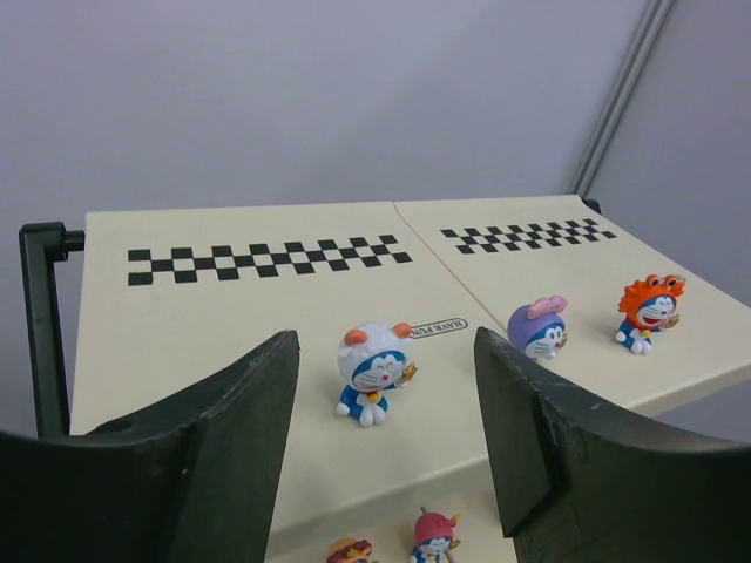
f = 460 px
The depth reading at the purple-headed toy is 226mm.
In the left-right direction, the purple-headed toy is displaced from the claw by 76mm right.
